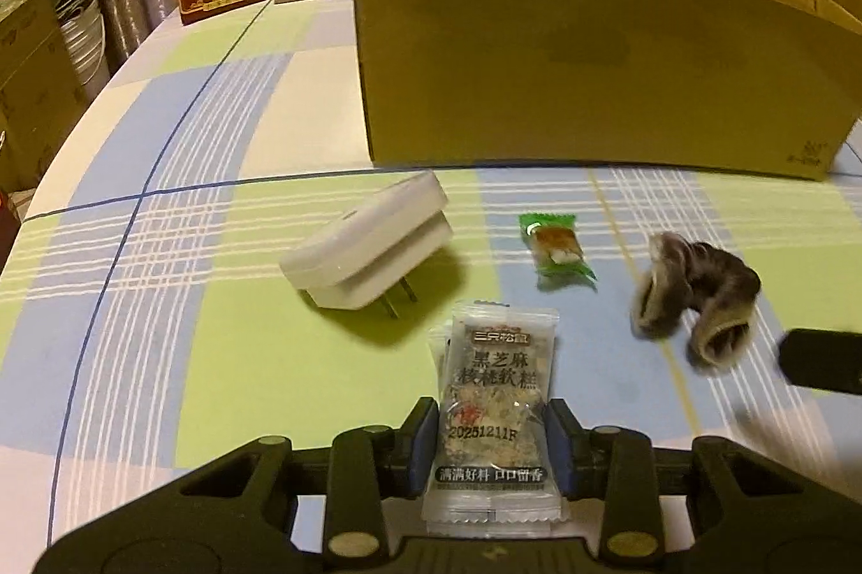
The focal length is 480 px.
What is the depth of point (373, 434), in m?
0.103
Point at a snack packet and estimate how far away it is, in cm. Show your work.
Location: (550, 238)
Opposite edges: (533, 255), (577, 240)
Apparent span = sqrt((577 - 533)^2 + (255 - 240)^2) = 46 px
True span ≈ 2.3 cm
Distance = focal length * true span / apparent span = 480 * 2.3 / 46 = 24.0 cm
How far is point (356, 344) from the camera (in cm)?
19.9
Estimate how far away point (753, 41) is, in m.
0.210
